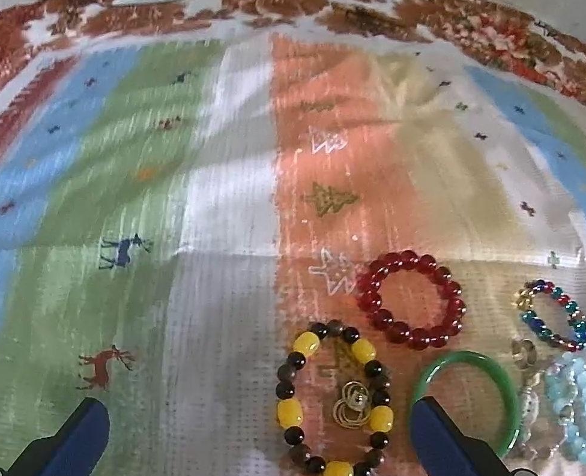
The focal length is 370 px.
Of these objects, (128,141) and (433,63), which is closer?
(128,141)

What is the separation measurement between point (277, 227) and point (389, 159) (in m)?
0.134

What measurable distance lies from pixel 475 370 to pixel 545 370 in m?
0.062

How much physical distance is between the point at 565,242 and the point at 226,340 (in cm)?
30.7

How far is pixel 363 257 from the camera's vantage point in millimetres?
245

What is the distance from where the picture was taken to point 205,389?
17.4cm

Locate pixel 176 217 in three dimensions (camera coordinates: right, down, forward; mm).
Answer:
(-80, -16, 249)

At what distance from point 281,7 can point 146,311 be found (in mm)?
618

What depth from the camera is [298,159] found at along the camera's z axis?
30.3cm

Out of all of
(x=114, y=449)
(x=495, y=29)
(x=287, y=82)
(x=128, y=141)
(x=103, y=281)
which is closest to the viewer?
(x=114, y=449)

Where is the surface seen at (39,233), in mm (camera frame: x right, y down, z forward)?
(-189, -11, 232)

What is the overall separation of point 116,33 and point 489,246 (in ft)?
2.050

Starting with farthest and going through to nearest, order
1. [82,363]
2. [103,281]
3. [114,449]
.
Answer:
1. [103,281]
2. [82,363]
3. [114,449]

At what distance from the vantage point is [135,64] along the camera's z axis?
42.6 centimetres

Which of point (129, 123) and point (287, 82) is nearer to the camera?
point (129, 123)

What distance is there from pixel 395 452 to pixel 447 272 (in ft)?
0.412

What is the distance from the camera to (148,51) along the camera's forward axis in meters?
0.454

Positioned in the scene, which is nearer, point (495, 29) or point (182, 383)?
point (182, 383)

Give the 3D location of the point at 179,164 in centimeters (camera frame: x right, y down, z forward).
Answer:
(-9.1, -6.2, 28.9)

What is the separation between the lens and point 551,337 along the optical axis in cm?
21.2

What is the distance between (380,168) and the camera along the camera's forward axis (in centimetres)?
30.8

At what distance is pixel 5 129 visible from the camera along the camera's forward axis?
0.333m

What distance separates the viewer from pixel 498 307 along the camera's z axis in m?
0.227
